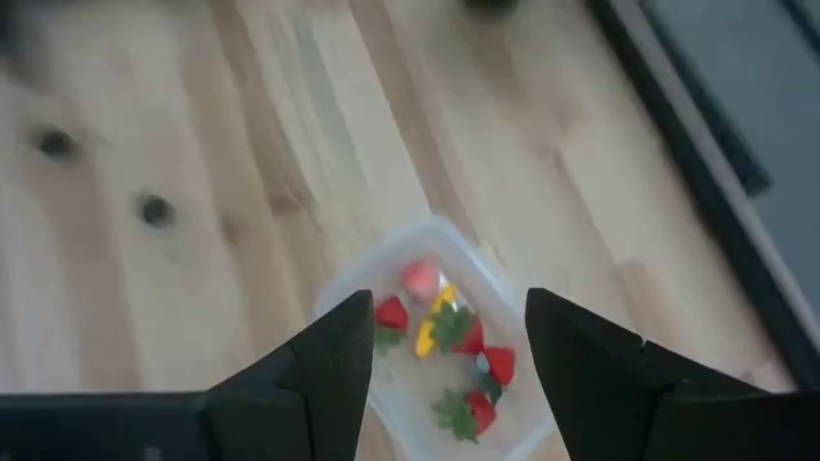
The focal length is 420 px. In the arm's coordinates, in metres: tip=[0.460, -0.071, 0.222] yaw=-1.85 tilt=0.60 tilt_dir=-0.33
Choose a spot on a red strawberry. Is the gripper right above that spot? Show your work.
Red strawberry: pixel (391, 313)
Spot straight below the gripper: (415, 325)
Error right in the picture ≈ -0.019 m
Error up in the picture ≈ 0.009 m
Picture right, in the arm's axes = (cos(yaw), sin(yaw)) = (cos(-1.85), sin(-1.85)) = (-0.276, -0.961)
Picture up, in the arm's axes = (-sin(yaw), cos(yaw)) = (0.961, -0.276)
Move = error right × picture right + error up × picture up = -0.019 × (-0.276, -0.961) + 0.009 × (0.961, -0.276) = (0.014, 0.016) m
New position = tip + move = (0.460, -0.071) + (0.014, 0.016) = (0.474, -0.055) m
Length of the move = √(0.014² + 0.016²) = 0.021 m
Lined up (within 0.02 m)? 0.021 ≥ 0.02, so no
